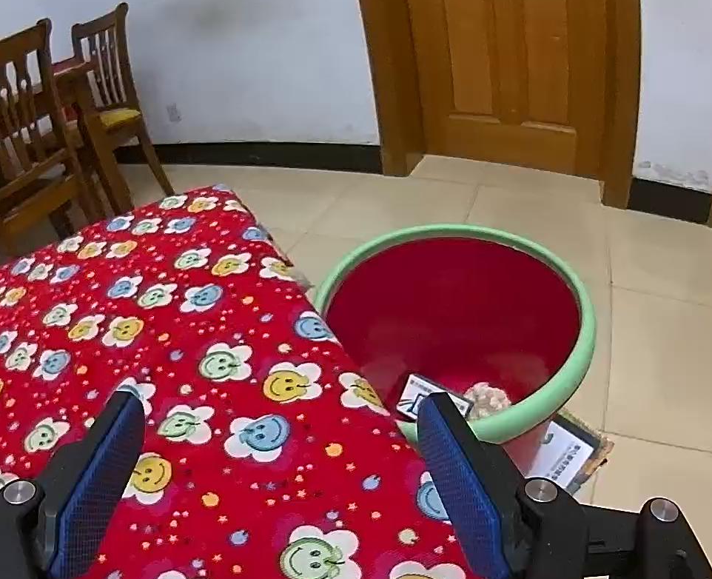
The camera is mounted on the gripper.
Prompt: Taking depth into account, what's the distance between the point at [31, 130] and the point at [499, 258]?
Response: ~1317 millimeters.

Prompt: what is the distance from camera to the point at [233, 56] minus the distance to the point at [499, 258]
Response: ~1293 millimeters.

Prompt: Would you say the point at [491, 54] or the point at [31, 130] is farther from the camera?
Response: The point at [491, 54].

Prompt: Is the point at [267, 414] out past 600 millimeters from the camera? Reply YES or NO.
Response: NO.

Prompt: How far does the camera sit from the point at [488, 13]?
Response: ~1434 millimeters.

